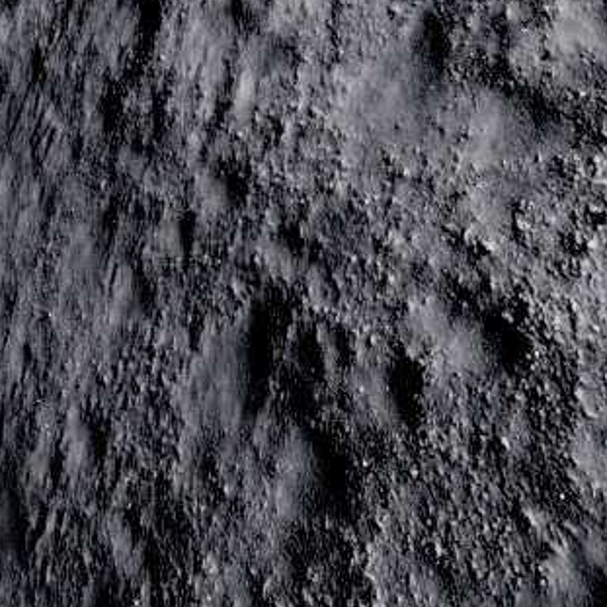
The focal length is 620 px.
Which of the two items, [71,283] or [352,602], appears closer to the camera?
[352,602]

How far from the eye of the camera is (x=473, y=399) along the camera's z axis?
607cm

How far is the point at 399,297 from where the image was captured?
6710 millimetres

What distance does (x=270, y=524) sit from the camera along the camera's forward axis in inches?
278

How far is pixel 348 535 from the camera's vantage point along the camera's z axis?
6.51 metres

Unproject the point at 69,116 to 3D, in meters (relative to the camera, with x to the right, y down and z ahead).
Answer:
(-4.84, -3.87, 11.97)

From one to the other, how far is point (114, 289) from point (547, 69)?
6.71 metres

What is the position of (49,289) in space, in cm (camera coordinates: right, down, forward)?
(-457, -26, 1078)

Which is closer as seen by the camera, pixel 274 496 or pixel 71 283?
pixel 274 496

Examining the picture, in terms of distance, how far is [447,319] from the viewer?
635 cm

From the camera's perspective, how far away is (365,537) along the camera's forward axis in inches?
252

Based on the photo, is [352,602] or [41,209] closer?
[352,602]

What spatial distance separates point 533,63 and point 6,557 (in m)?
9.91

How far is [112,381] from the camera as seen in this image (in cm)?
915

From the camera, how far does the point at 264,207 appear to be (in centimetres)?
813

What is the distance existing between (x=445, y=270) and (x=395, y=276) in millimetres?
553

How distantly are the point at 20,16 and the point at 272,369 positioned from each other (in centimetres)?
1352

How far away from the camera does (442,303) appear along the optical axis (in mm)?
6422

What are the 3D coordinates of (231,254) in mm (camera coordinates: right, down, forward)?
(-994, -686, 8298)

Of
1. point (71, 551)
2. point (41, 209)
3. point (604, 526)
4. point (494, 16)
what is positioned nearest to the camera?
point (604, 526)

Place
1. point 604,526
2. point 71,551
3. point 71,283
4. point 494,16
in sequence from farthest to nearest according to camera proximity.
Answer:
point 71,283
point 71,551
point 494,16
point 604,526

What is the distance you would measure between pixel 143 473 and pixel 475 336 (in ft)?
15.3

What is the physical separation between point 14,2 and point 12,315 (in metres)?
10.1
